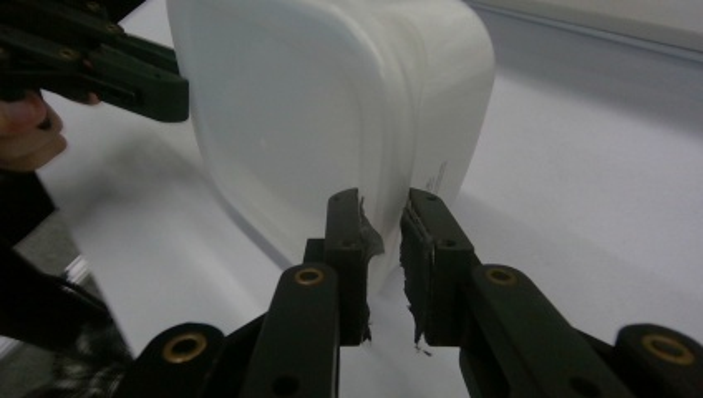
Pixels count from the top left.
How much further away from here is pixel column 594, row 126 than pixel column 692, row 224?
=> 3.3 cm
If I'm looking through this camera, how far away is pixel column 604, row 163?
=> 17.2 cm
Is pixel column 513, row 72 set back farther from the camera than pixel column 673, row 208? Yes or no?
=> yes
does pixel column 531, row 123 sit further than 40 cm away from the lens
Yes or no?
=> no
